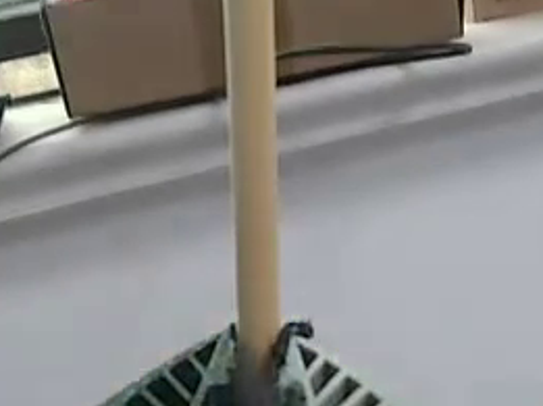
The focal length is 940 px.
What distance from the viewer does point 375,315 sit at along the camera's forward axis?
482 mm

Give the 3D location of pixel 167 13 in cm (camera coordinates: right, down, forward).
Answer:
(-4.4, -8.0, 40.0)

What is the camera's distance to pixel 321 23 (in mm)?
412

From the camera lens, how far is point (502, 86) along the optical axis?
1.438 ft

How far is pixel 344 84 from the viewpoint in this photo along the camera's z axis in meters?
0.42

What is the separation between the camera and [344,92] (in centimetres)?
41.7

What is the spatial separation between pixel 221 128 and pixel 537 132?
0.17 metres

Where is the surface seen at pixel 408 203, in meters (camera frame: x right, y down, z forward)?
(0.069, 0.000, 0.472)

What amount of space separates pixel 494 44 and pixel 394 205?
9.1 centimetres

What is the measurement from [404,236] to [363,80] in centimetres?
9.6

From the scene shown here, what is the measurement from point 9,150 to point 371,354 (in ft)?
0.69

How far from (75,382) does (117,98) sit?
0.463ft

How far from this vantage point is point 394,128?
1.500 feet

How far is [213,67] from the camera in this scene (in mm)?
410

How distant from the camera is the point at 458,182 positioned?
0.48 metres

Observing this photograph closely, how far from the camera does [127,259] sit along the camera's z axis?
1.459 ft

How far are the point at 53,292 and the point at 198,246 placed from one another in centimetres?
7.1

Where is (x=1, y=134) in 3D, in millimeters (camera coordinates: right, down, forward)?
(-119, -30, 414)
